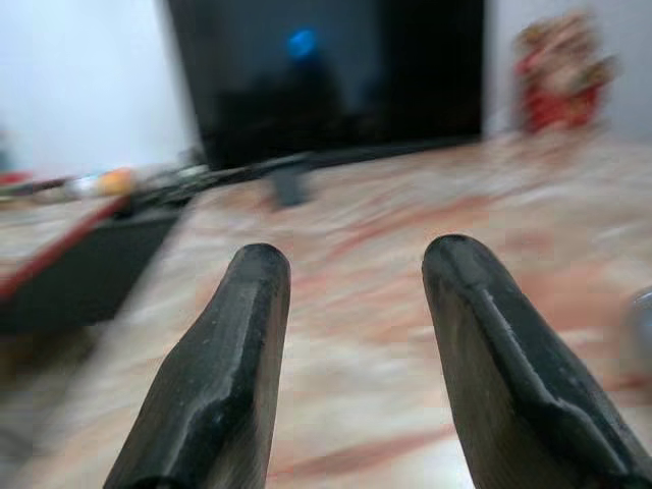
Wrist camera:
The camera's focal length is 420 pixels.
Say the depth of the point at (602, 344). 285 mm
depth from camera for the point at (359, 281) 417 mm
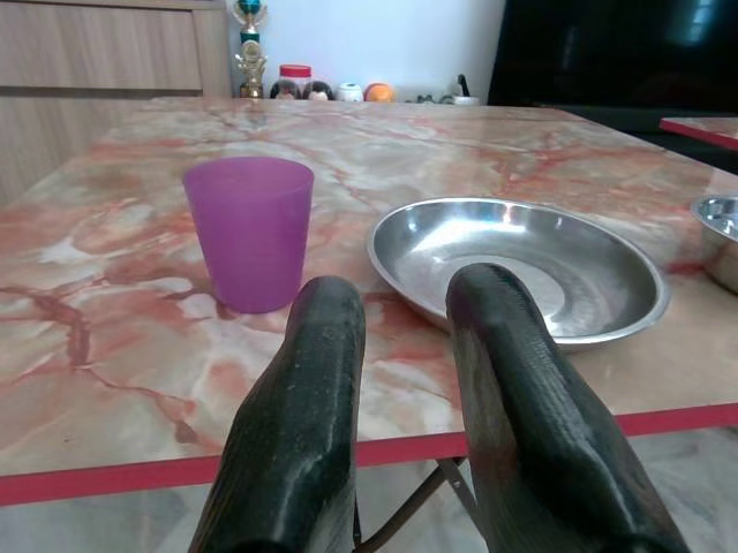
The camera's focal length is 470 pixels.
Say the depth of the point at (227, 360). 260 mm
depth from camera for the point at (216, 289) 294 mm
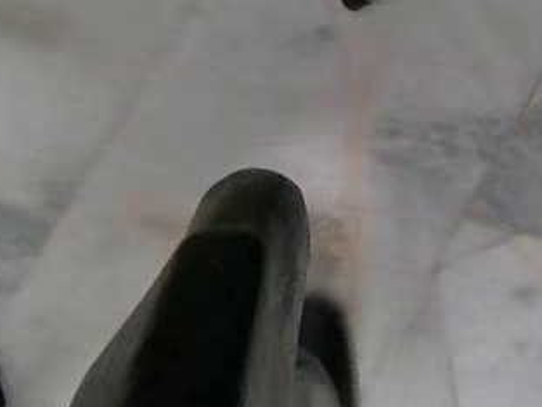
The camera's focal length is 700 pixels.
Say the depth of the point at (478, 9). 636 mm
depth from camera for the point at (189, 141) 667 mm
